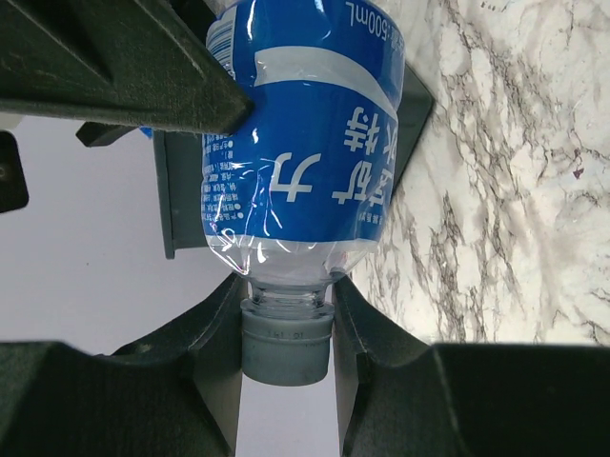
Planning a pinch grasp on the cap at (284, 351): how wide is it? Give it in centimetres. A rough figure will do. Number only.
3
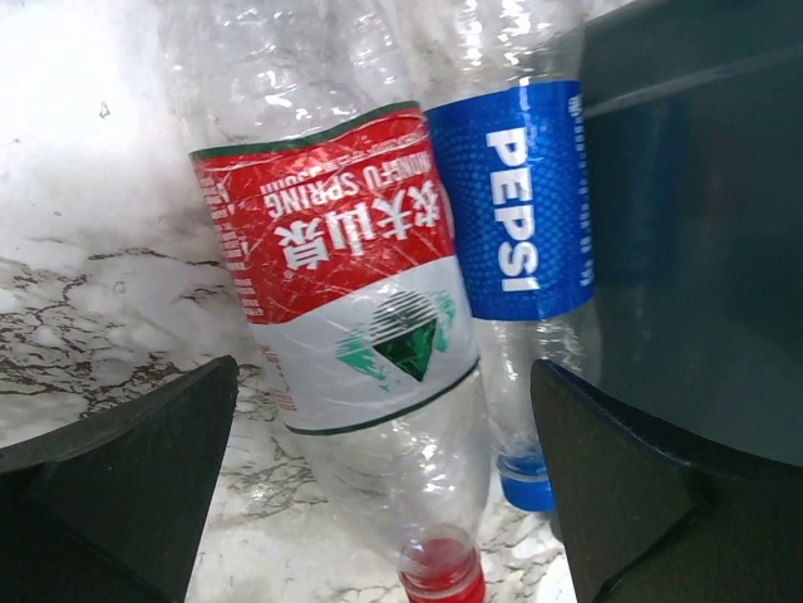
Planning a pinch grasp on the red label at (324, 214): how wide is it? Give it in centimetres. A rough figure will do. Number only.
4
